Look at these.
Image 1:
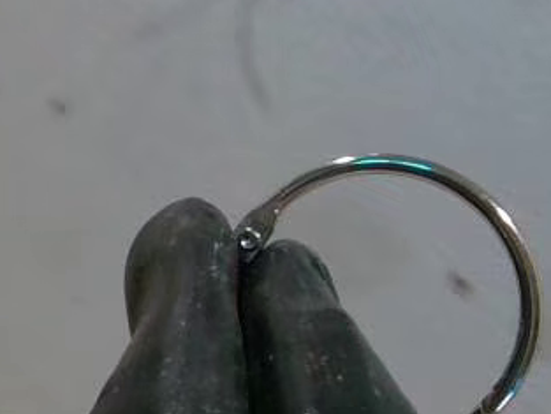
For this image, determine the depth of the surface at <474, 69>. approx. 30.0 centimetres
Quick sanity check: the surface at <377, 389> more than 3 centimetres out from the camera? yes
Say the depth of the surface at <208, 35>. approx. 35.9 centimetres
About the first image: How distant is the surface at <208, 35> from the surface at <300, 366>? approx. 31.0 centimetres
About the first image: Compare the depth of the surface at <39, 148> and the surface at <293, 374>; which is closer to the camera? the surface at <293, 374>
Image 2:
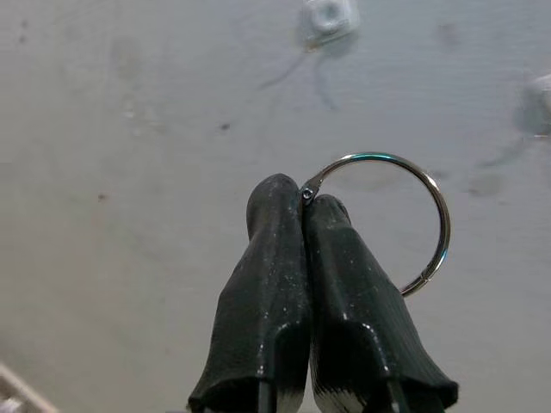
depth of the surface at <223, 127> approx. 41.1 centimetres
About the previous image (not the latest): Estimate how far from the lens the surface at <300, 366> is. approx. 6.7 centimetres
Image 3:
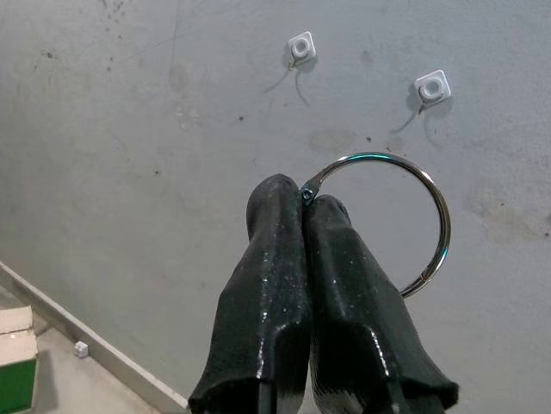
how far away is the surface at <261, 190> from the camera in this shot approx. 9.4 centimetres
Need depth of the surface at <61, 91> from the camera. approx. 85.6 centimetres
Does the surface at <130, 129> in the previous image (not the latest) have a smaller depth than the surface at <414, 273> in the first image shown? no
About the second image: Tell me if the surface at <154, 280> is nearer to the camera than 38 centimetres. no
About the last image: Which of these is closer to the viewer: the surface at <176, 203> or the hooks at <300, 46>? the hooks at <300, 46>
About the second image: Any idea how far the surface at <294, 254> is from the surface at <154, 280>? approx. 50.2 centimetres
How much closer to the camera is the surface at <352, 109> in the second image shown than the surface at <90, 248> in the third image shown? 56.1 centimetres
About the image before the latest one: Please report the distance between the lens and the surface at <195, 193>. approx. 45.0 centimetres
